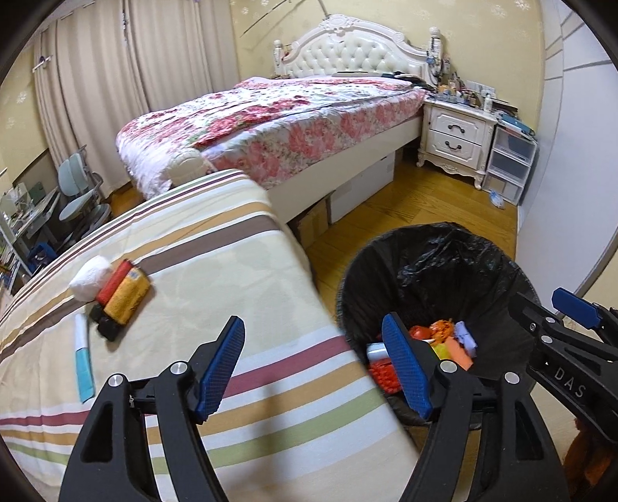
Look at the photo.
Question: Distance from camera: which is greater, pixel (429, 196) or pixel (259, 73)?
A: pixel (429, 196) B: pixel (259, 73)
Answer: B

Question: What's the difference between how far pixel (291, 87) is and how far pixel (342, 385) is from the camera?
A: 0.81 m B: 1.25 m C: 1.92 m
Answer: B

Question: For this image, determine the depth of pixel (323, 170).
A: 0.89 m B: 1.45 m
Answer: A

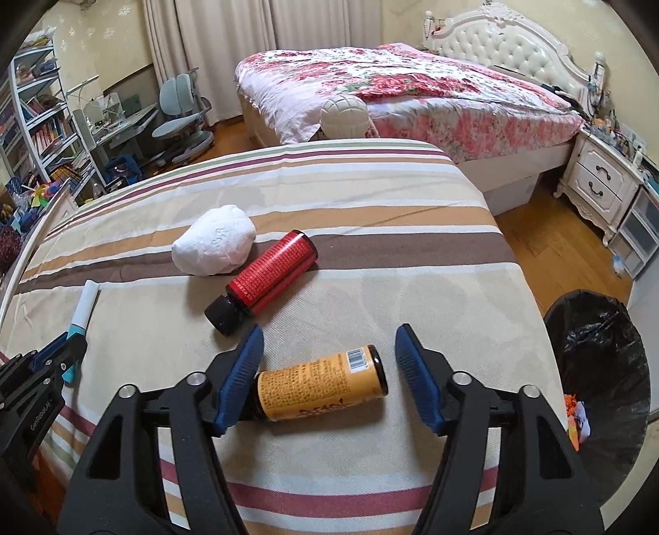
Question: Distance from camera: which is greater, pixel (225, 60) or pixel (521, 235)?
A: pixel (521, 235) B: pixel (225, 60)
Answer: B

Question: What's the difference between how far pixel (287, 150) is and how far pixel (434, 389) is from the camera?
A: 0.32 m B: 0.20 m
Answer: B

Question: For this image, determine the depth of pixel (123, 264).
A: 0.31 m B: 0.18 m
Answer: B

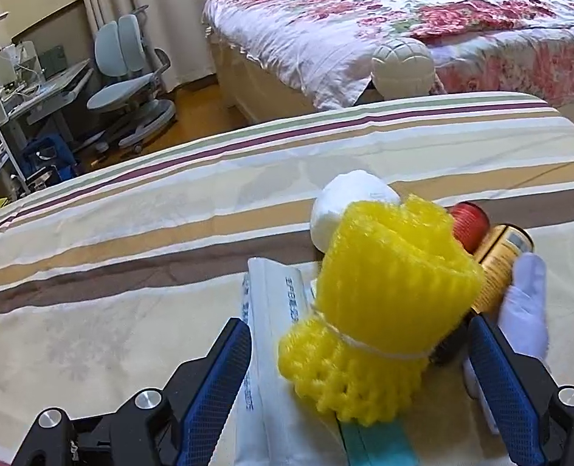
Question: Distance from camera: which is greater, pixel (245, 81) or pixel (391, 426)?
A: pixel (245, 81) B: pixel (391, 426)
Answer: A

Question: What's the difference between how far pixel (454, 315) is and how far pixel (197, 464) is from the camera?
A: 0.01 m B: 0.03 m C: 0.12 m D: 0.06 m
Answer: B

Question: For this image, determine the depth of pixel (414, 285).
A: 0.14 m B: 0.04 m C: 0.07 m D: 0.10 m
Answer: D

